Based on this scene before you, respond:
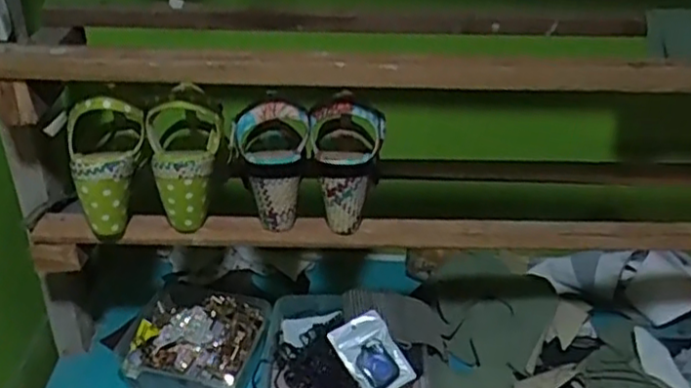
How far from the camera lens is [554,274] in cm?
103.6

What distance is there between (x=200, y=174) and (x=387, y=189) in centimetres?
30.7

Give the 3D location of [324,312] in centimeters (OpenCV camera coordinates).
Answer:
(-2.8, 16.1, 91.3)

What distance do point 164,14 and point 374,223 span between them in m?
0.327

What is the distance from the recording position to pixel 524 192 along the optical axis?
2.873ft

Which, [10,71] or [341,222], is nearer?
[10,71]

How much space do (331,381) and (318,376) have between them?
0.056ft

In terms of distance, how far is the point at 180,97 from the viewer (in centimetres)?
67.2

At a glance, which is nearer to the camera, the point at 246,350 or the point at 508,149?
the point at 246,350

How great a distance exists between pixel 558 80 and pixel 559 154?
1.399ft

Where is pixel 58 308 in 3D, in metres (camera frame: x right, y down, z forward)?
(-0.362, 0.144, 0.848)

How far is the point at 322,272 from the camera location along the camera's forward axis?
1061 mm

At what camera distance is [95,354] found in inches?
35.34

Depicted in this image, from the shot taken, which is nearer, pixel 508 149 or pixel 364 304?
pixel 364 304

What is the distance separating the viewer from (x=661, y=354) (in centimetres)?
90.7

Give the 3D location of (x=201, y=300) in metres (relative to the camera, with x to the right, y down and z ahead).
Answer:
(-0.194, 0.144, 0.907)

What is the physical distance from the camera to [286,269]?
3.420 ft

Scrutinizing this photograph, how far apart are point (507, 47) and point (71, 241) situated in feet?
1.646

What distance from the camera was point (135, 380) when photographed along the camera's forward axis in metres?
0.798

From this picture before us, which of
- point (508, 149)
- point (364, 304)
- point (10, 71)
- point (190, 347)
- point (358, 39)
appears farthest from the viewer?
point (508, 149)

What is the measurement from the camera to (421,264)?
1027 mm

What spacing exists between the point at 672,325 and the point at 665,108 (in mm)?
321

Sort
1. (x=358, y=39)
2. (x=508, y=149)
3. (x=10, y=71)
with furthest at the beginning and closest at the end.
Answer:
(x=508, y=149) > (x=358, y=39) > (x=10, y=71)
